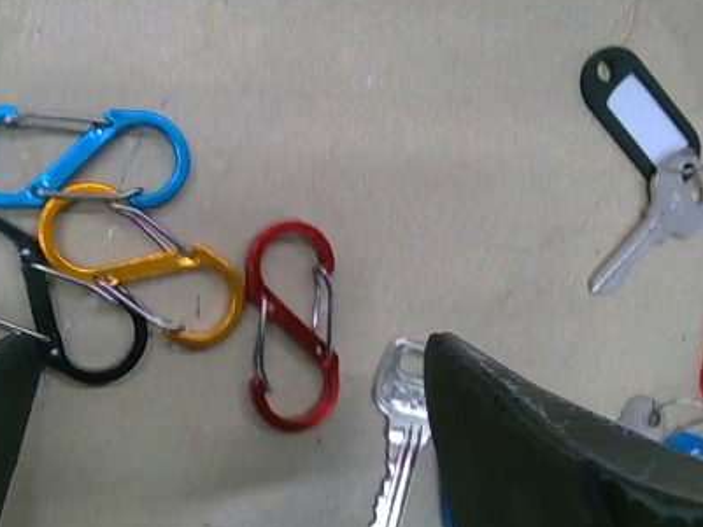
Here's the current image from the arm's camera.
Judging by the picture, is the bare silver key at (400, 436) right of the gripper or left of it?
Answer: right
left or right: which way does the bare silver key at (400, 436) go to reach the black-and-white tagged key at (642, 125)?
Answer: right
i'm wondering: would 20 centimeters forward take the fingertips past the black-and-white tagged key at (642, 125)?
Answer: yes
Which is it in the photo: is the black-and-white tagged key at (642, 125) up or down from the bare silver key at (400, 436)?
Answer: up
